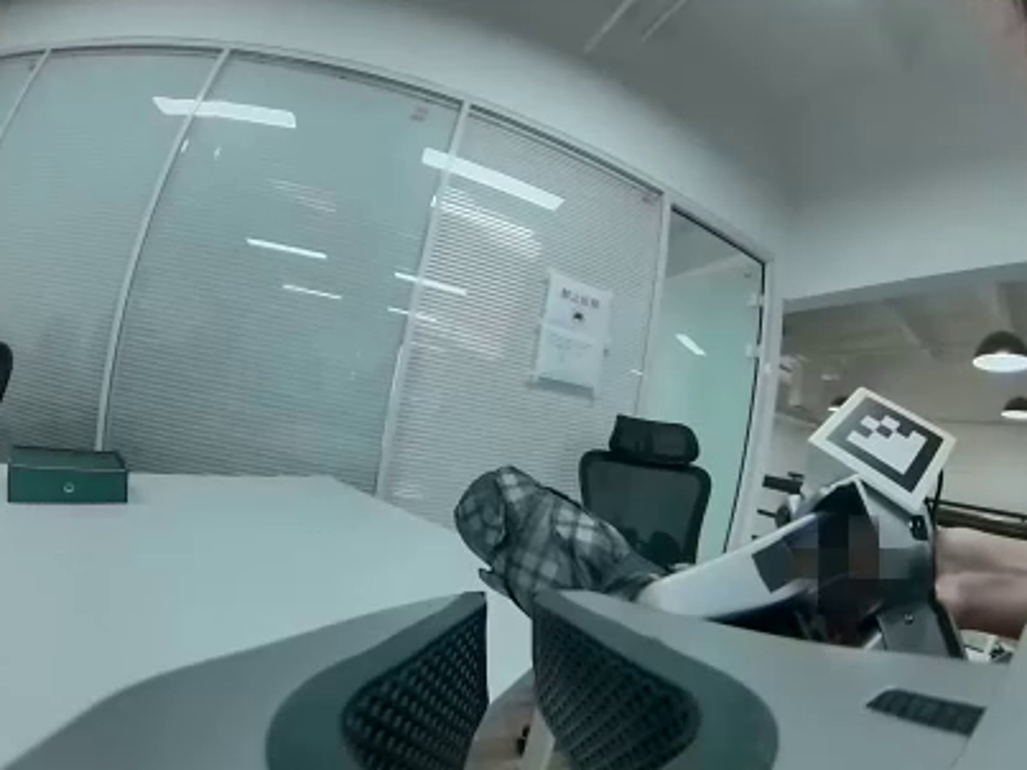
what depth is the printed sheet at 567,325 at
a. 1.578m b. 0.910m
a
